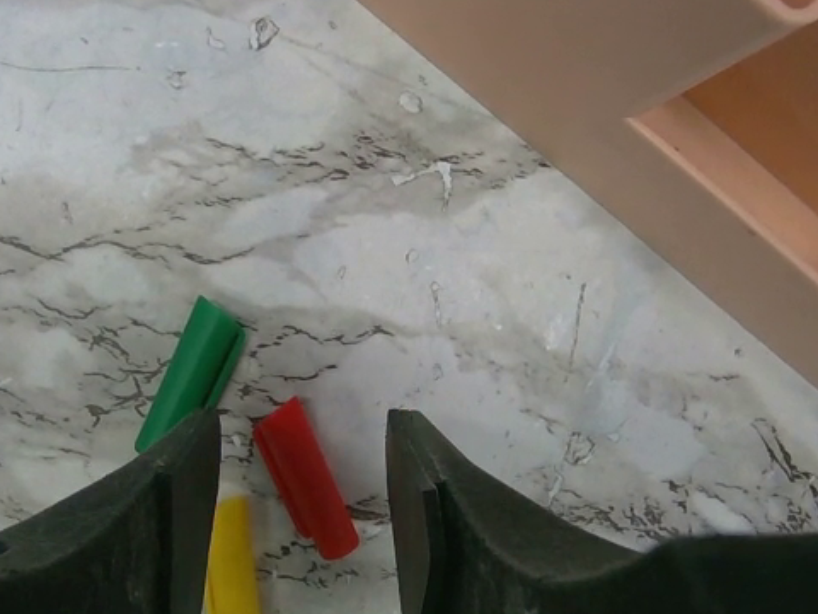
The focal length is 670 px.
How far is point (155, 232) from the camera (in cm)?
17.1
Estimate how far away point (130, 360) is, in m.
0.172
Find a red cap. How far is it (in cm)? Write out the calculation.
Pixel: (287, 442)
Edges: (273, 412), (341, 556)
Apparent size = sqrt((341 - 273)**2 + (556 - 412)**2) = 159 px
Real size ~ 4.0 cm
Distance from the camera = focal length * real size / apparent size = 670 * 4.0 / 159 = 16.9 cm
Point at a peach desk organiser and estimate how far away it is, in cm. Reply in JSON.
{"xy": [689, 67], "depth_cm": 10.8}
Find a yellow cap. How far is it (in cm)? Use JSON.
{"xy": [234, 613], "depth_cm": 16.7}
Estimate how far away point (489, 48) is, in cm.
14.6
